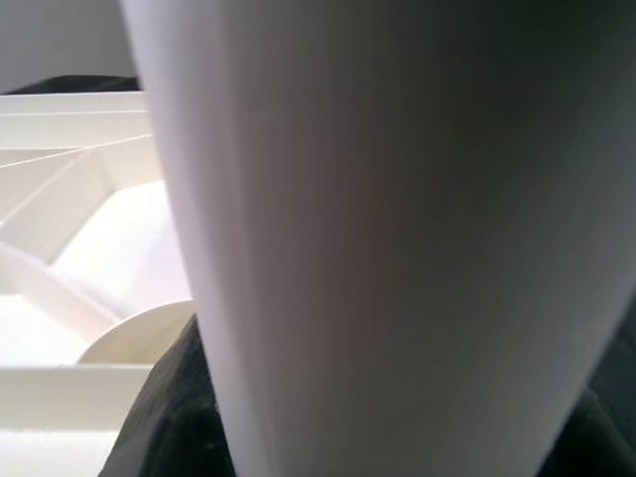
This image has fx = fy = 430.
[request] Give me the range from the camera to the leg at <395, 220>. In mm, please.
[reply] The camera sees the leg at <395, 220> at a depth of 45 millimeters.
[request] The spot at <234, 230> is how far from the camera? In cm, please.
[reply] From the lens, the spot at <234, 230> is about 5.0 centimeters away.
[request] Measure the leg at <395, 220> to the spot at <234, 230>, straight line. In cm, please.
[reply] The straight-line distance between the leg at <395, 220> and the spot at <234, 230> is 1.9 centimeters.
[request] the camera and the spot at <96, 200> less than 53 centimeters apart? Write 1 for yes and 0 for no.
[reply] 1
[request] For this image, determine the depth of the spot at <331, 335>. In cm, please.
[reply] From the lens, the spot at <331, 335> is about 5.2 centimeters away.
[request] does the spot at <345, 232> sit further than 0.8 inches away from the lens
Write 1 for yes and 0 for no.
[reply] 1
